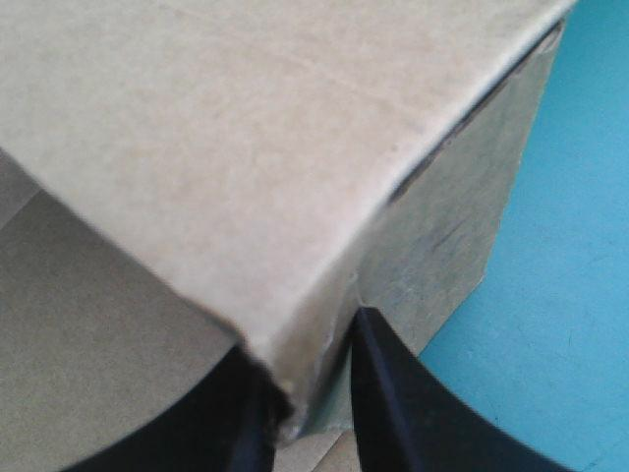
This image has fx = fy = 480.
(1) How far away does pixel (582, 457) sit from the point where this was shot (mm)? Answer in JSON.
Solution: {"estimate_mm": 221}
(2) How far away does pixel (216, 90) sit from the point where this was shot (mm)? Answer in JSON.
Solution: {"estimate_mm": 112}
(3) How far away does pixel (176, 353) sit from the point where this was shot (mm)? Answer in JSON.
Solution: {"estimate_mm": 279}
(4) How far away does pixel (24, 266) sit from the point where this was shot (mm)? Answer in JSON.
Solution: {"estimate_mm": 326}
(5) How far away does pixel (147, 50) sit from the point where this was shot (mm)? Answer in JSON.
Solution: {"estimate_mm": 123}
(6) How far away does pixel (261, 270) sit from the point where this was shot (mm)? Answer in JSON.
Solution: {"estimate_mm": 88}
